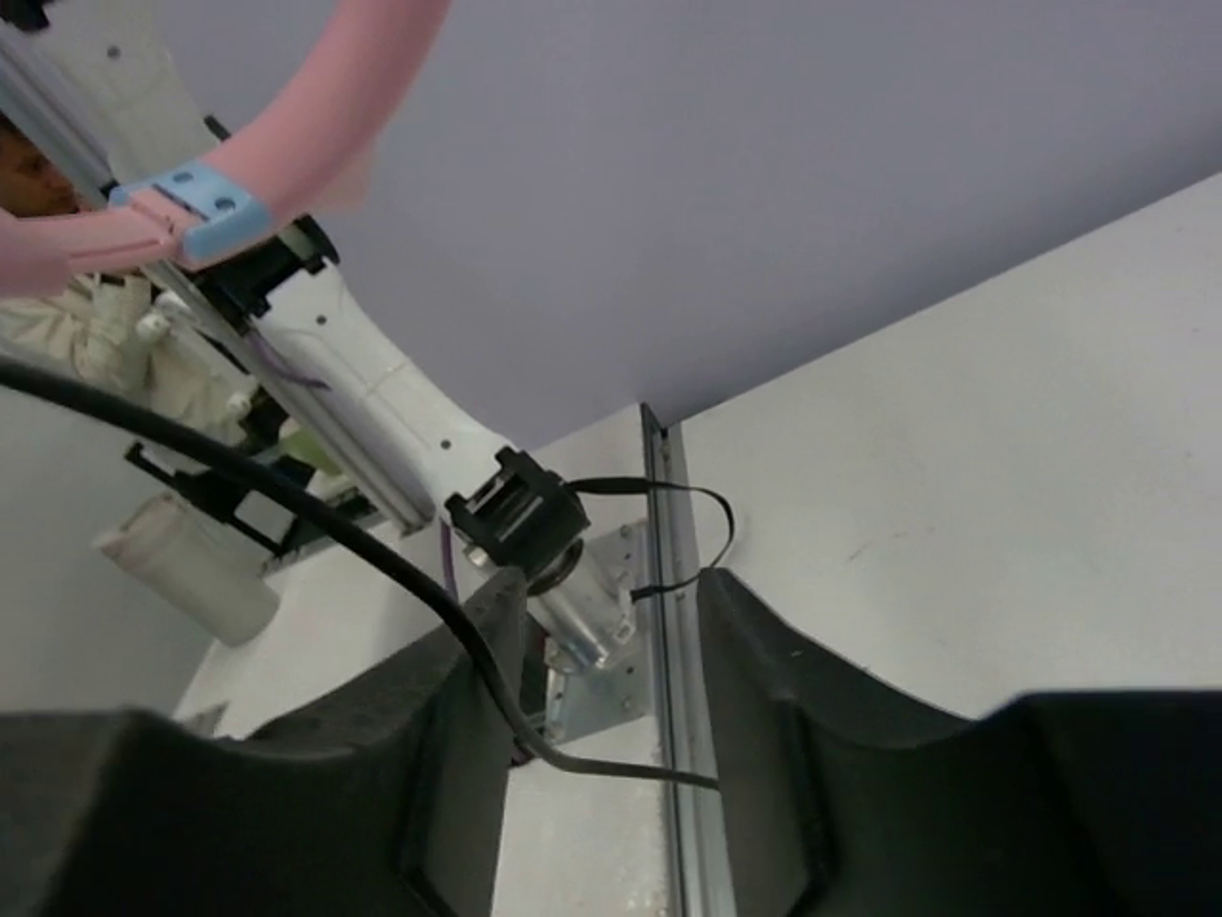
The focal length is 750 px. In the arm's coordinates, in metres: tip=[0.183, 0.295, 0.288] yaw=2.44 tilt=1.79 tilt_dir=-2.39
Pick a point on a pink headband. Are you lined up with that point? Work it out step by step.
Pink headband: at (231, 199)
Spot straight below the gripper: below the picture
Error right in the picture ~ -0.058 m
Error up in the picture ~ 0.082 m
Picture right, in the arm's axes = (cos(yaw), sin(yaw)) = (cos(2.44), sin(2.44)) = (-0.764, 0.645)
Picture up, in the arm's axes = (-sin(yaw), cos(yaw)) = (-0.645, -0.764)
Move = error right * picture right + error up * picture up = -0.058 * (-0.764, 0.645) + 0.082 * (-0.645, -0.764) = (-0.009, -0.100) m
Target = tip + move = (0.183, 0.295) + (-0.009, -0.100) = (0.174, 0.195) m
Length of the move = sqrt((-0.009)**2 + (-0.100)**2) = 0.100 m
Lined up (within 0.02 m)? 0.100 >= 0.02, so no
